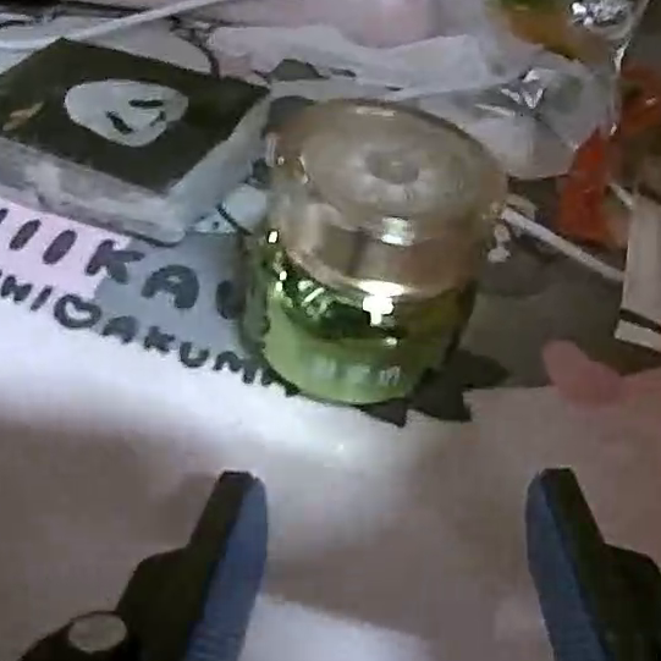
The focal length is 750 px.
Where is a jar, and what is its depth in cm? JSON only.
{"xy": [372, 247], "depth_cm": 13.0}
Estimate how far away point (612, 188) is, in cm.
24.0
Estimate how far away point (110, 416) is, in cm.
13.9
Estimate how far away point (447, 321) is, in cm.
14.7
